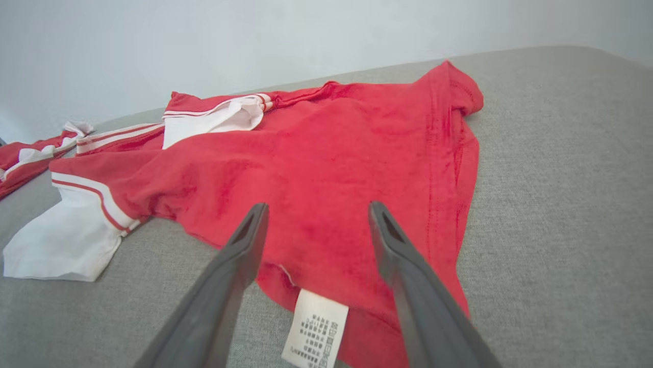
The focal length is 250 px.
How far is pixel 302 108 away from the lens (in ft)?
0.994

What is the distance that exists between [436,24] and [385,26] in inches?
4.31

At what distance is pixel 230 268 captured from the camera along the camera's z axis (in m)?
0.075

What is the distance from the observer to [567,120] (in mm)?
213

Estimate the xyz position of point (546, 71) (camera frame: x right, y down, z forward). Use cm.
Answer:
(26.4, -16.1, 29.2)

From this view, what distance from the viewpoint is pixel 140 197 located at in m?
0.212

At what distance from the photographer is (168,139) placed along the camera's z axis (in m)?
0.291

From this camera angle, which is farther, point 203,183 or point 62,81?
point 62,81

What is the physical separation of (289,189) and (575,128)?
24.6 centimetres

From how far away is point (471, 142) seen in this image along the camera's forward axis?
7.93 inches

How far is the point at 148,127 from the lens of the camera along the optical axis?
334 millimetres

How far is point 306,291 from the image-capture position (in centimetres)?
13.6

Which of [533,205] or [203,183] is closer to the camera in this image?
[533,205]

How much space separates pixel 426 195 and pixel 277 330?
128 mm

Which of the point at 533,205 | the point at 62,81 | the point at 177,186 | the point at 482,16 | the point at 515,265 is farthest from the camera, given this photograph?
the point at 62,81

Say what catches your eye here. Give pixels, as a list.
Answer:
- white care label (316,327)

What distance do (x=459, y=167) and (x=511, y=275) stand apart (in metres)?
0.083

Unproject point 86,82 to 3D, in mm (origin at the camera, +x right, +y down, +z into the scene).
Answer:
(-676, -341, 668)
